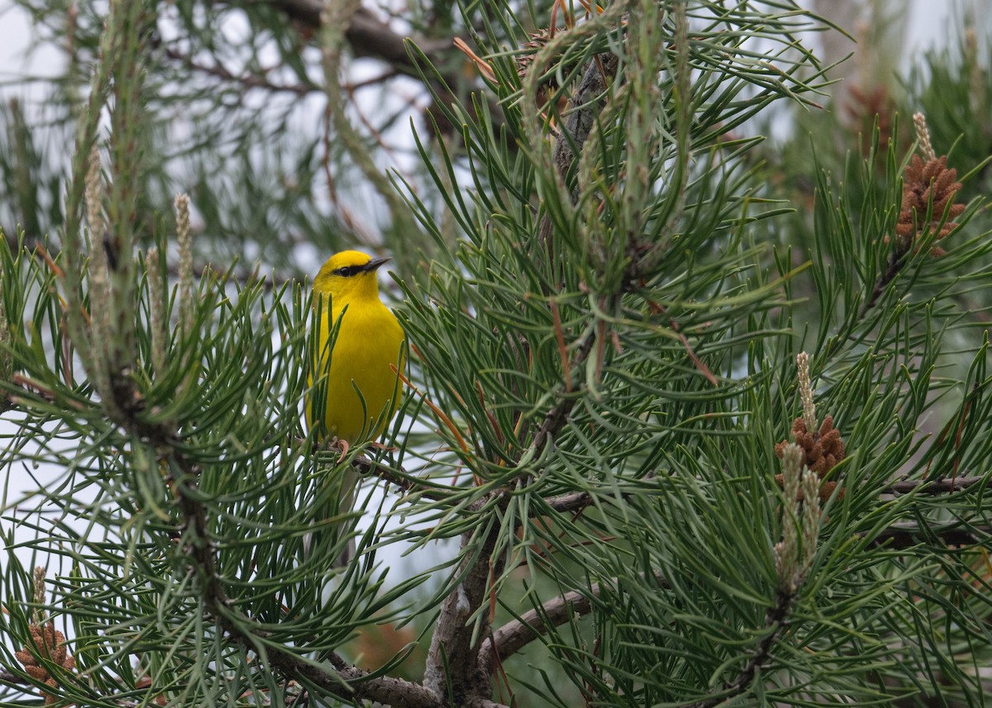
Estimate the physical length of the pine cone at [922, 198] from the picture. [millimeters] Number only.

49

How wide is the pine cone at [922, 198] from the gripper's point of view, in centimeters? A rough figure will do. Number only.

3

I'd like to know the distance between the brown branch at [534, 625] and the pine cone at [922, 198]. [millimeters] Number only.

279

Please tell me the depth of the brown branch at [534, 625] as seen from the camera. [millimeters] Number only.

754

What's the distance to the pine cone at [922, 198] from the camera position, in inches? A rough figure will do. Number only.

29

